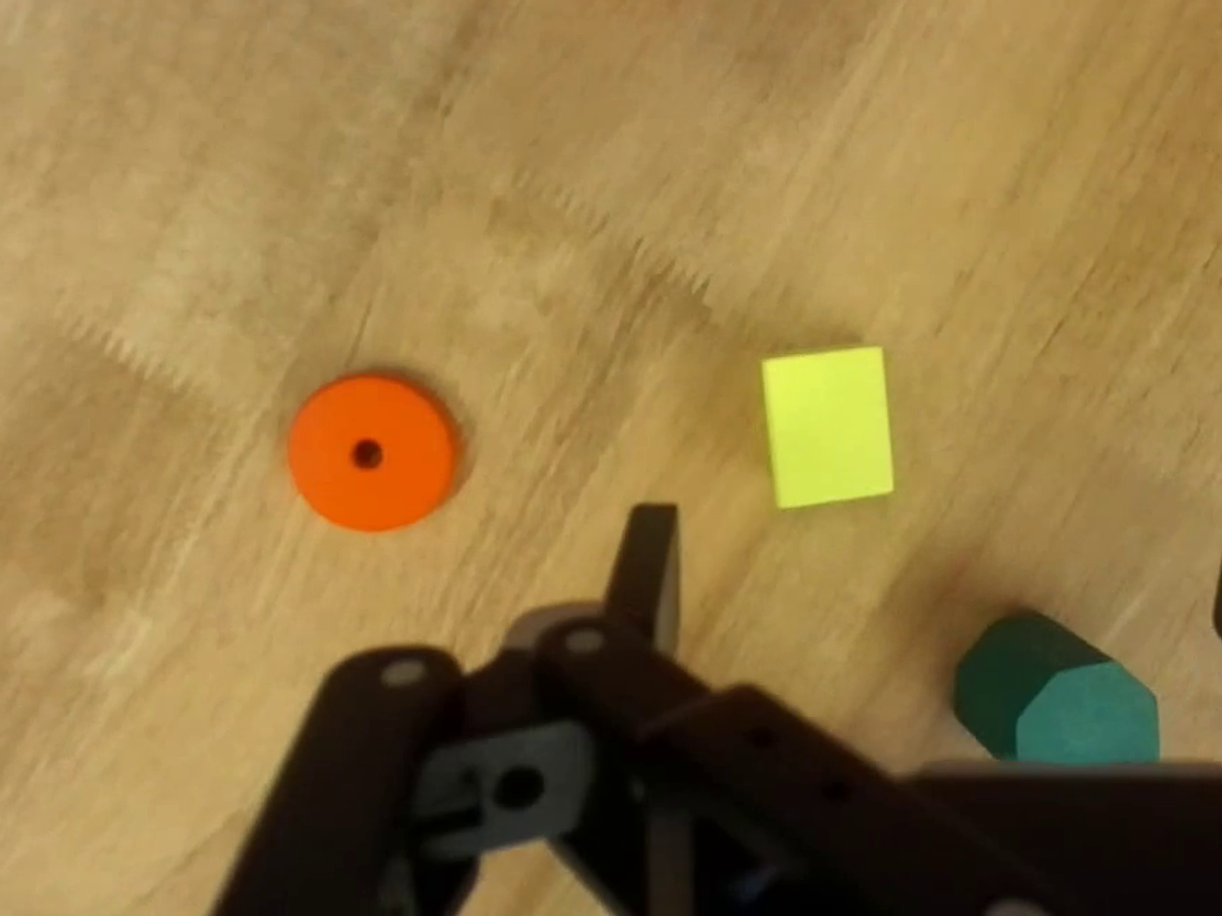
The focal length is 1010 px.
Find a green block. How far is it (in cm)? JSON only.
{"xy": [1059, 695], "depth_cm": 23.8}
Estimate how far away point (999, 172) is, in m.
0.261
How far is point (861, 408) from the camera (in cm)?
23.2
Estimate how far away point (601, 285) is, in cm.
24.7
